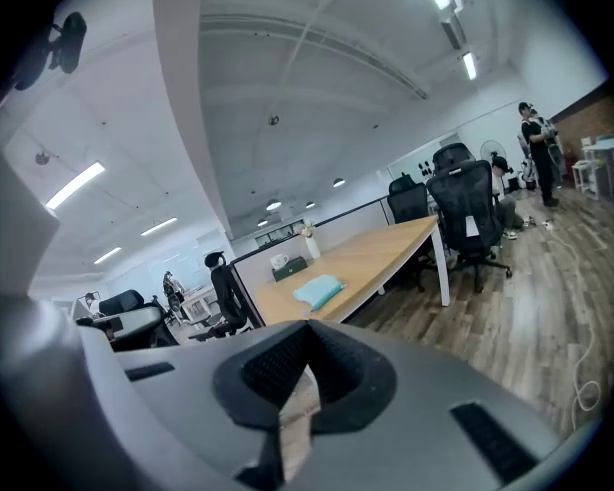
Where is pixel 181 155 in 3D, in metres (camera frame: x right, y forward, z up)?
(-2.640, 2.362, 1.894)

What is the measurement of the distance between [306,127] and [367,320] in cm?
396.0

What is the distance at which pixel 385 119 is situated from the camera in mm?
3246

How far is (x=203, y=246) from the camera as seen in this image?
4.608m

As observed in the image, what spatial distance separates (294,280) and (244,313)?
3.395 ft

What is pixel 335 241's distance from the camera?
1392 mm

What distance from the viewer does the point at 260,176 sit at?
435.4 centimetres

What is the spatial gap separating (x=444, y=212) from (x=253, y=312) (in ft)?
5.791

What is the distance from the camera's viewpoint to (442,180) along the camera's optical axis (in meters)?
0.835

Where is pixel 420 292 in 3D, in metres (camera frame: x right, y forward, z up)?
(1.142, 1.265, -0.473)

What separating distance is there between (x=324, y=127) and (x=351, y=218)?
3.162 metres

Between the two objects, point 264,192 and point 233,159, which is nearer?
point 233,159

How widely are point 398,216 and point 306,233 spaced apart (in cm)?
126.5

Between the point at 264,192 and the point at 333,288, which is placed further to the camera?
the point at 264,192

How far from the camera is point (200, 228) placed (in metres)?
4.562

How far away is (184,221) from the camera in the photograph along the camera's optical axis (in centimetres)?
426.7

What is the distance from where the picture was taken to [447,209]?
3.036ft

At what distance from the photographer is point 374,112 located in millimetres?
2934

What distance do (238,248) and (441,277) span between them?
642.2cm

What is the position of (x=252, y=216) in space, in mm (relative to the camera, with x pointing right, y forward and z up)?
(-2318, 6163, 1235)

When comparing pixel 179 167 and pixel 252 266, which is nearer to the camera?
pixel 252 266

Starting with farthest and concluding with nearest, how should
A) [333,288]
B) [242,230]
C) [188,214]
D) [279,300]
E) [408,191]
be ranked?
[242,230]
[188,214]
[408,191]
[279,300]
[333,288]

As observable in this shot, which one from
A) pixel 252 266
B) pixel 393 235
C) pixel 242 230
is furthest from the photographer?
pixel 242 230
